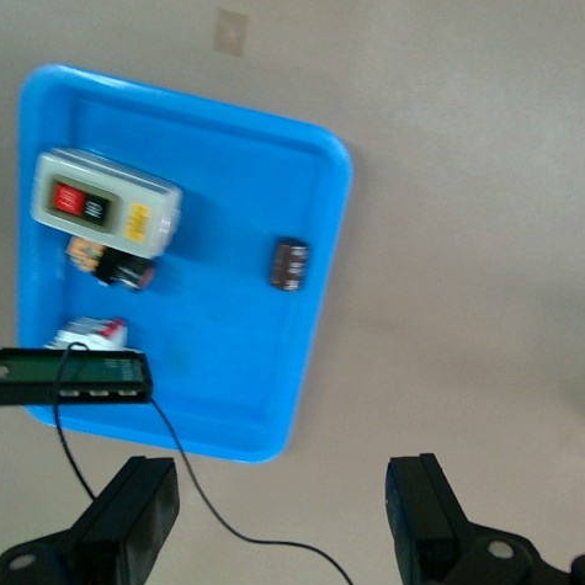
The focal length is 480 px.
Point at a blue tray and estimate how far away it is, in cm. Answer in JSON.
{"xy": [225, 339], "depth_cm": 47.2}
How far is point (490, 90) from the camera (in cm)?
39.0
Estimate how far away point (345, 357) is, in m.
0.480
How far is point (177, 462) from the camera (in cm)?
53.1
